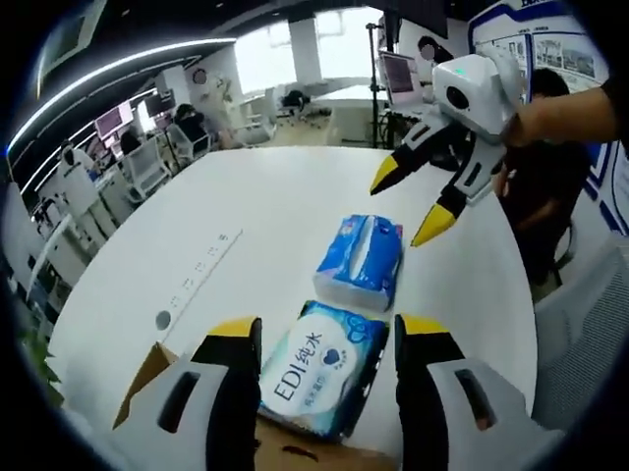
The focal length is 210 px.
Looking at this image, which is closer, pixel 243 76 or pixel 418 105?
pixel 418 105

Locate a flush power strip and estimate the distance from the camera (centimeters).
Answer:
(200, 276), 32.7 centimeters

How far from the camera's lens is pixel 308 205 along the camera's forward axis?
44.7 cm

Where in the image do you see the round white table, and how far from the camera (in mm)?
[265,206], 462 mm

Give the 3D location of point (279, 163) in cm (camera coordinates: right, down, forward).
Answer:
(-14.0, -20.7, 63.8)

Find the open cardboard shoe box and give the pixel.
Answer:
(147,378)

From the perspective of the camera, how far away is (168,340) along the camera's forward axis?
0.746ft

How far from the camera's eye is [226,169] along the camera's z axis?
2.215ft

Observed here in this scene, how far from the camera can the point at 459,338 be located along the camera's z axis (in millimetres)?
202

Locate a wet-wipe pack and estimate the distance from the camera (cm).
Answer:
[319, 378], 14.7 cm

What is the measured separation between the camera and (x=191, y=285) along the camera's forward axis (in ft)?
1.022

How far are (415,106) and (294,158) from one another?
0.554 m

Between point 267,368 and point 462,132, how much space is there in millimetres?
299

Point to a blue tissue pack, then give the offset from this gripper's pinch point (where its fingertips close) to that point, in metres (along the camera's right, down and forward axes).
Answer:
[361, 257], offset (0.050, -0.013, 0.131)

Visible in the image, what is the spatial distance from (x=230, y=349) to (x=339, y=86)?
193.00 inches

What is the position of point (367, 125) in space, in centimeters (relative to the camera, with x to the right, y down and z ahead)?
(56.3, -132.1, 241.6)

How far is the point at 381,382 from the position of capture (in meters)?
0.184

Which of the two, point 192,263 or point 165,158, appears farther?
point 165,158

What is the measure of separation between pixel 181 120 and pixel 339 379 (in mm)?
3217

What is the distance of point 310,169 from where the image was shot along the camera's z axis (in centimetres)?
57.5

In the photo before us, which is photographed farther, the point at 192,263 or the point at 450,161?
the point at 450,161

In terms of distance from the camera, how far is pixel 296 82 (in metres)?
3.947
